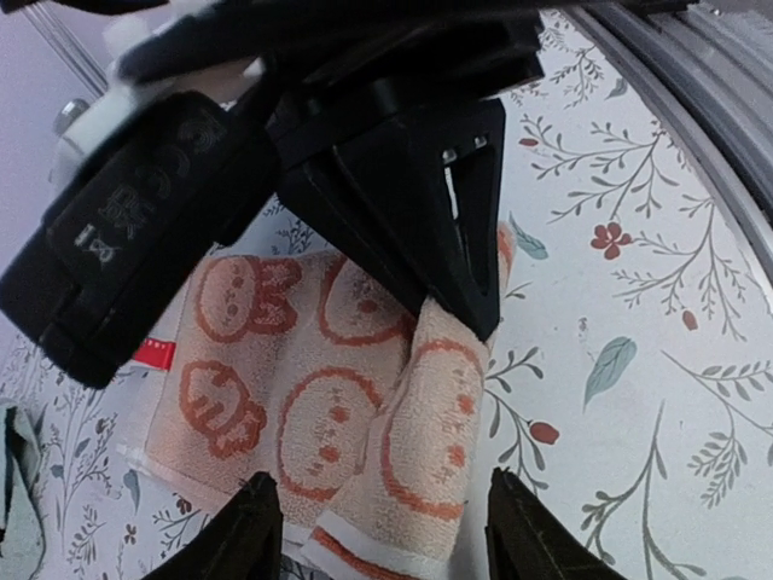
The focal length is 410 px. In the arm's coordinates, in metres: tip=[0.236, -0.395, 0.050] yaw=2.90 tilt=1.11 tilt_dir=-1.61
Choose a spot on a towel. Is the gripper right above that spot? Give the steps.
Towel: at (304, 380)
Spot straight below the gripper: (389, 493)
Error right in the picture ≈ -0.046 m
Error up in the picture ≈ 0.049 m
Picture right, in the arm's axes = (cos(yaw), sin(yaw)) = (cos(2.90), sin(2.90)) = (-0.971, 0.239)
Picture up, in the arm's axes = (-sin(yaw), cos(yaw)) = (-0.239, -0.971)
Move = error right × picture right + error up × picture up = -0.046 × (-0.971, 0.239) + 0.049 × (-0.239, -0.971) = (0.033, -0.059) m
Target = tip + move = (0.236, -0.395) + (0.033, -0.059) = (0.269, -0.454) m
Length of the move = √(0.033² + (-0.059)²) = 0.068 m
Lined up (within 0.02 m)? 0.068 ≥ 0.02, so no
